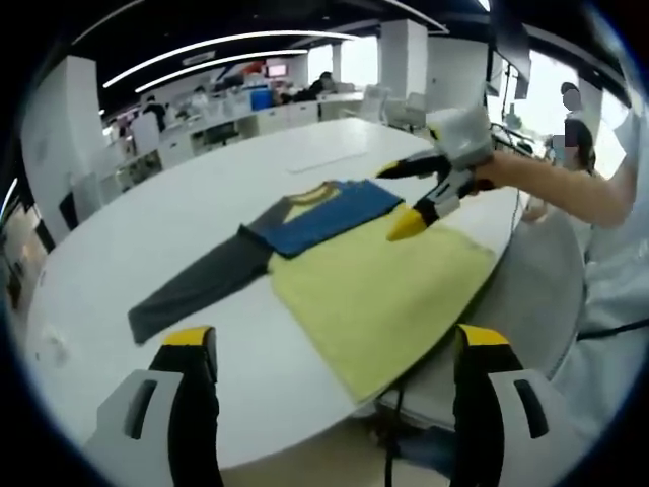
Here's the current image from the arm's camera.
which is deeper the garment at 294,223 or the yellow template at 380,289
The garment is the more distant one.
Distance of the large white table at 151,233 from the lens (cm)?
Estimated at 43.6cm.
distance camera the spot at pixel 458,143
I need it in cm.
20.1cm, roughly.
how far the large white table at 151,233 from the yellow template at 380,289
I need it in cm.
Best guess: 59.3cm.
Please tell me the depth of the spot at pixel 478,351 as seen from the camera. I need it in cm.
Roughly 6.9cm from the viewpoint.
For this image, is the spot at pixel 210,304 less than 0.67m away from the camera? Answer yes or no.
Yes.
